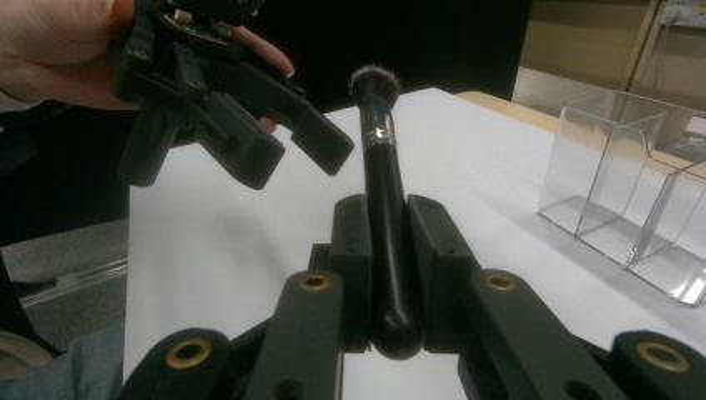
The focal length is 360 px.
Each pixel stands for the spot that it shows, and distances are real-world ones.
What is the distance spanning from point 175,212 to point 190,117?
240mm

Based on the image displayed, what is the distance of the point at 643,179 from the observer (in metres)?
0.233

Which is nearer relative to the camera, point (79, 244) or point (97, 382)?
point (97, 382)

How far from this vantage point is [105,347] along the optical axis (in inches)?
12.39

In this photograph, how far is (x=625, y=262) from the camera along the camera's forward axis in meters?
0.263

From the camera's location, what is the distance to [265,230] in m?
0.332

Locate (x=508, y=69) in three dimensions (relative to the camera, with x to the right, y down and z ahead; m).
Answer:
(0.590, -0.497, 1.351)

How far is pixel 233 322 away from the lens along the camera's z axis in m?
0.249

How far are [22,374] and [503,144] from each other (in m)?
0.588

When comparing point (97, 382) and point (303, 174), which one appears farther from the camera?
point (303, 174)

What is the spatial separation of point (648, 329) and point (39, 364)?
55.4cm

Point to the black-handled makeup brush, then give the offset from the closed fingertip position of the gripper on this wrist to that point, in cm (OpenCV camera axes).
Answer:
(385,209), offset (0.0, -0.6, -1.7)

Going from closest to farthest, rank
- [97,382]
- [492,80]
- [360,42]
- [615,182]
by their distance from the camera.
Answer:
[615,182]
[97,382]
[360,42]
[492,80]

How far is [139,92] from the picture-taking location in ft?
0.480

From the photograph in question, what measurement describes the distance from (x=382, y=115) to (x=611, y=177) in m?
0.196

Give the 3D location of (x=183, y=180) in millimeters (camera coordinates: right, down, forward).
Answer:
(-195, -24, 419)

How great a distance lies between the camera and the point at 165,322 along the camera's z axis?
253 mm

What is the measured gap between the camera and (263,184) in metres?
0.159
